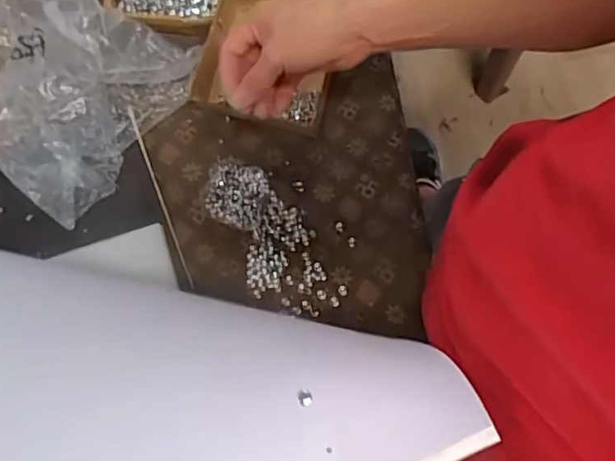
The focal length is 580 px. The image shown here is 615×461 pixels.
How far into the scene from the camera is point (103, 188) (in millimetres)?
606

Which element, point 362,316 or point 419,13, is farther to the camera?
point 362,316

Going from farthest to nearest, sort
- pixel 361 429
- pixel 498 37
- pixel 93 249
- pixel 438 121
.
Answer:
pixel 438 121, pixel 93 249, pixel 498 37, pixel 361 429

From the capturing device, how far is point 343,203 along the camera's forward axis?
0.635 m

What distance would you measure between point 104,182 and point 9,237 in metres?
0.130

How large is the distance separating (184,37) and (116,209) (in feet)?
0.684

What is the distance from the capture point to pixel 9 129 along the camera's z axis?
62.8 centimetres

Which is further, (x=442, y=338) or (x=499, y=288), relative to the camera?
(x=442, y=338)

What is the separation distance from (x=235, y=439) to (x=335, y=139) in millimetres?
355

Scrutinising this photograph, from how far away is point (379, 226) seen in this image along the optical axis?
62.9 centimetres

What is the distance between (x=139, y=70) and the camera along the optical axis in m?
0.664

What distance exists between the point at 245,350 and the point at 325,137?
294 millimetres

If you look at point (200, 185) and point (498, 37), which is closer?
point (498, 37)

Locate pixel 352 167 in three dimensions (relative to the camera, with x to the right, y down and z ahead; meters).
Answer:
(0.050, -0.070, 0.641)

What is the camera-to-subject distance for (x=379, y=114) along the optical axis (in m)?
0.642

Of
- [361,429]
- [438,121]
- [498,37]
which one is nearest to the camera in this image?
[361,429]

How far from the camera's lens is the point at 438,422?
374mm

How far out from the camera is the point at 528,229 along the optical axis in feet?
1.176

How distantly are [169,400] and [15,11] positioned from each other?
48.1 cm

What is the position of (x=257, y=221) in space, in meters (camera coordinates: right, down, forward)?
(-0.053, -0.010, 0.624)

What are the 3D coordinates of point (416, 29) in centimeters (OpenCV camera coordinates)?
(8.6, -15.7, 44.4)

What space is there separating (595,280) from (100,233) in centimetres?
49.6

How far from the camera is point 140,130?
0.649m
